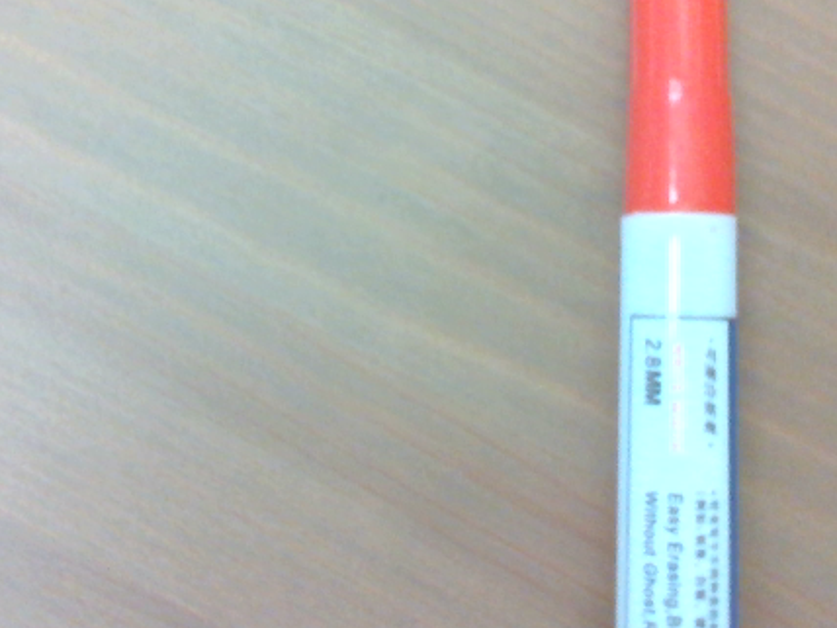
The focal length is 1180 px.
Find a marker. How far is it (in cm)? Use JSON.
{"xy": [679, 231], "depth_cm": 16.8}
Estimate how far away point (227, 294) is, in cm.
18.1
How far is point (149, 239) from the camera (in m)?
0.181
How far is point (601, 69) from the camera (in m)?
0.182
